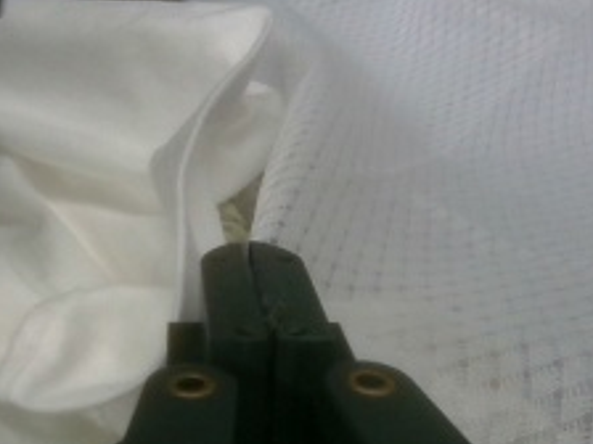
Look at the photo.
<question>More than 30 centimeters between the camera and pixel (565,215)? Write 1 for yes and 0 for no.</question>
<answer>0</answer>
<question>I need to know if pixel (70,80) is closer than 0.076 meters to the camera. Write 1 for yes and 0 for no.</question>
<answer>0</answer>
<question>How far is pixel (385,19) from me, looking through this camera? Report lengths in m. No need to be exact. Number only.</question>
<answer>0.32</answer>
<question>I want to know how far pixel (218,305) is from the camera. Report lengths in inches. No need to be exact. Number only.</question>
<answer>3</answer>
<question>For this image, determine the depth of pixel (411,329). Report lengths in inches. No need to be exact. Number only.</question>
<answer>8</answer>
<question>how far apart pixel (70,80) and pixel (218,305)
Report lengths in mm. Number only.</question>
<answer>121</answer>
